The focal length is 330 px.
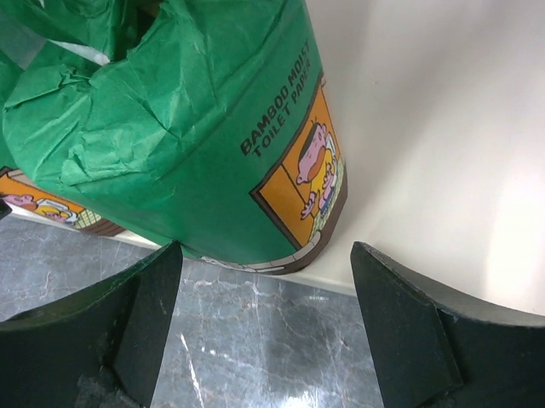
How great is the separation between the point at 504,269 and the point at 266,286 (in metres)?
0.124

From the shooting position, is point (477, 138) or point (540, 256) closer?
point (540, 256)

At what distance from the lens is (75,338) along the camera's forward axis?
6.7 cm

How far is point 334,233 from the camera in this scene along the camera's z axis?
17.8cm

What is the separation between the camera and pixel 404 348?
9.5 centimetres

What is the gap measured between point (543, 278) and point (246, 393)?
157 millimetres

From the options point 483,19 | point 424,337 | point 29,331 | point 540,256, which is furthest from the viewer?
point 483,19

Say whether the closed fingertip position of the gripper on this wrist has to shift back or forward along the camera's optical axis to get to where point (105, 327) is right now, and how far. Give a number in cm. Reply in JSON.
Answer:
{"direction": "back", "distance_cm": 7.0}

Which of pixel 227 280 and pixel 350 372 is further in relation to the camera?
pixel 227 280

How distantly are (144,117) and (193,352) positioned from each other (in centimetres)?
17.2

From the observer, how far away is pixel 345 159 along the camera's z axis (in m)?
0.192

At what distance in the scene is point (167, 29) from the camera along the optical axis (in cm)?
8.4

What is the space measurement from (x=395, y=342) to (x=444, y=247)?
2.86 inches

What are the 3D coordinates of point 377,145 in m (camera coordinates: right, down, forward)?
(0.060, -0.033, 0.188)

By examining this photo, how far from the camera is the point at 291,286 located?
20.1 cm

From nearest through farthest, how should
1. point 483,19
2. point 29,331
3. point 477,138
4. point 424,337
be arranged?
point 29,331 → point 424,337 → point 477,138 → point 483,19

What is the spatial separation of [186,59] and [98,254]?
0.241m

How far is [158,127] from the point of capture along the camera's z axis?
0.079m

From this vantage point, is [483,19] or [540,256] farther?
[483,19]

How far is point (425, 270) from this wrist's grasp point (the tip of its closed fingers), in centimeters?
7.5

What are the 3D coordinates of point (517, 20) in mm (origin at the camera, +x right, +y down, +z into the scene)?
(138, -103, 185)

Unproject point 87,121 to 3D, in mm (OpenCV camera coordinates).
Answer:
(-51, -23, 91)

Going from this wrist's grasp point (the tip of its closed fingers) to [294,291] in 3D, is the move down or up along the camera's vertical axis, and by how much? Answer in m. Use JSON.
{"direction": "down", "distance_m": 0.031}

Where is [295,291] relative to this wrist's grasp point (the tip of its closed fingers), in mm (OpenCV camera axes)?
(16, 31, 51)

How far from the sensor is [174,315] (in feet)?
0.734

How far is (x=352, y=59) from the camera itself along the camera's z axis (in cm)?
21.9
